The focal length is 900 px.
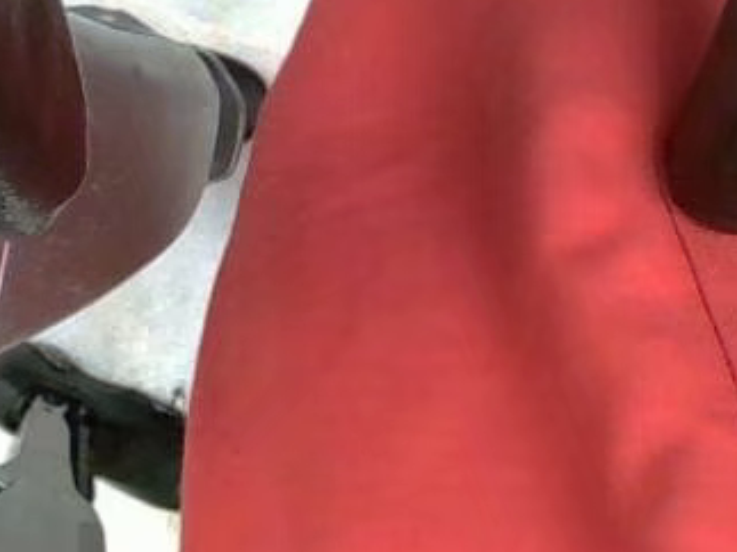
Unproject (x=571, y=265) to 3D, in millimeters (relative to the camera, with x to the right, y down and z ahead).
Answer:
(22, -1, 98)

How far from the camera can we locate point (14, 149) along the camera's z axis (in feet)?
0.255

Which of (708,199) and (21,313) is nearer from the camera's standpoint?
(708,199)

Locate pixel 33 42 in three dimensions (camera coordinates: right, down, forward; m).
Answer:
(-0.029, -0.020, 0.074)

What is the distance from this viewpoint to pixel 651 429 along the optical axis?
0.309 feet

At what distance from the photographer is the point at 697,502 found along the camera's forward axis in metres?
0.092

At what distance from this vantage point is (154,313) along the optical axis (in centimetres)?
64.5

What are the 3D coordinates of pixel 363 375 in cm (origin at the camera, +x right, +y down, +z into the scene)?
(-0.1, 1.2, 11.5)

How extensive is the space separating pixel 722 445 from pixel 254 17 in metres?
0.573

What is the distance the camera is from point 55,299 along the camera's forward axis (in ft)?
0.574

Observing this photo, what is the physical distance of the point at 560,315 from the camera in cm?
9.9

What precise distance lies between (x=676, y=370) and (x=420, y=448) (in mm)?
30

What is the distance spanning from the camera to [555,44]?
104mm

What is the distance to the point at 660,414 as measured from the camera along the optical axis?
94 mm

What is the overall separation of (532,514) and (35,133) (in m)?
0.065

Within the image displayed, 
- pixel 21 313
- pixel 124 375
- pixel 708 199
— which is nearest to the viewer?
pixel 708 199

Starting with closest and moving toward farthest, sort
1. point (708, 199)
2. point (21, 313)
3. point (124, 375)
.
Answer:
point (708, 199), point (21, 313), point (124, 375)

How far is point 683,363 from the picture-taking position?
95 mm

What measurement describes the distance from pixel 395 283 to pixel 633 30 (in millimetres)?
42
